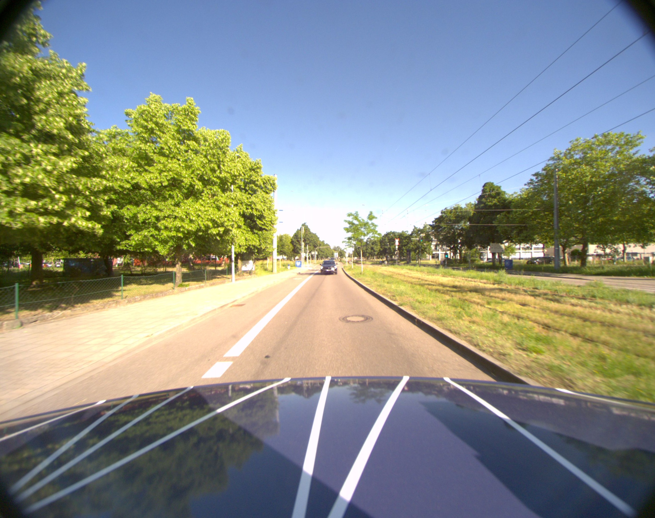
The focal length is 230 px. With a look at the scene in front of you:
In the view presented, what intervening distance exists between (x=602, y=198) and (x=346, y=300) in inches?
1184

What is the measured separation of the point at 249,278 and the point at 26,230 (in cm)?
1470

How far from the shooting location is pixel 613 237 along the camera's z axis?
22481 mm

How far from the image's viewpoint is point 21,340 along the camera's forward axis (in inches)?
189

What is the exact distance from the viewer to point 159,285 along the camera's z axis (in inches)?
516

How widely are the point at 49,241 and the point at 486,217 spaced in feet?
162

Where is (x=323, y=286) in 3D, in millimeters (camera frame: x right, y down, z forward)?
(-311, 1618, 14671)

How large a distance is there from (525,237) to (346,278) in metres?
24.2

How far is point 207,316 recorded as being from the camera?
6914 millimetres

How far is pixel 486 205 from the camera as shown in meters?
36.9

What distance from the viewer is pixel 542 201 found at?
28901 mm

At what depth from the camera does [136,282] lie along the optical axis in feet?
50.2

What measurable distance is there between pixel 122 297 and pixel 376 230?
16.9 metres

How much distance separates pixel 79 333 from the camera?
17.4ft

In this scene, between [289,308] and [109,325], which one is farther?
[289,308]

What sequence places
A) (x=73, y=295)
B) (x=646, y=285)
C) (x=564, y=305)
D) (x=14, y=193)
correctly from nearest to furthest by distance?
(x=14, y=193)
(x=564, y=305)
(x=73, y=295)
(x=646, y=285)

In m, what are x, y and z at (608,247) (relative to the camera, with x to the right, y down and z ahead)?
(27.05, -1.36, 22.22)

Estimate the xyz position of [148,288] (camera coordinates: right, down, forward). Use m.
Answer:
(-9.52, 1.41, 12.17)

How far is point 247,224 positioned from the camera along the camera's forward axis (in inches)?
719

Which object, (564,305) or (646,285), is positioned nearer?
(564,305)

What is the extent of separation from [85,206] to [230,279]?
11.4 metres

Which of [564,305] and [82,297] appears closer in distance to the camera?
[564,305]

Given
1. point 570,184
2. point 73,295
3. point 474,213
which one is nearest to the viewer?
point 73,295
